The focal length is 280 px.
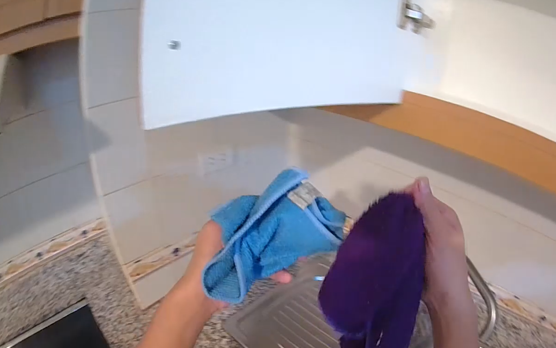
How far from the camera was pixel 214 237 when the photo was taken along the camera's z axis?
241 mm

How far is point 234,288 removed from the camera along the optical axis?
22.5 centimetres

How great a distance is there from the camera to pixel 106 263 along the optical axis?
0.861 m

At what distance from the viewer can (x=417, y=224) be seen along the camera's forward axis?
0.204 metres

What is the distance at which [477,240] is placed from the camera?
0.592 metres

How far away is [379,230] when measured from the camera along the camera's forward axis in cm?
20.4

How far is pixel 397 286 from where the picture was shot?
190 millimetres

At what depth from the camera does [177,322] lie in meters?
0.226

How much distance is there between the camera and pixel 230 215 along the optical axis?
224 mm
